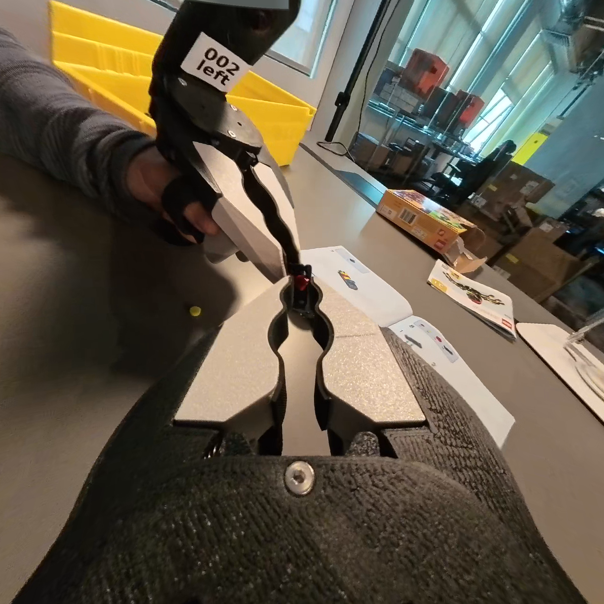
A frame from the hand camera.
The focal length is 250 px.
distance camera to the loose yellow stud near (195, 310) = 19 centimeters
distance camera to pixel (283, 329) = 11 centimeters
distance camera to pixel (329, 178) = 55 centimeters
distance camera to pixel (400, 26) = 268 centimeters
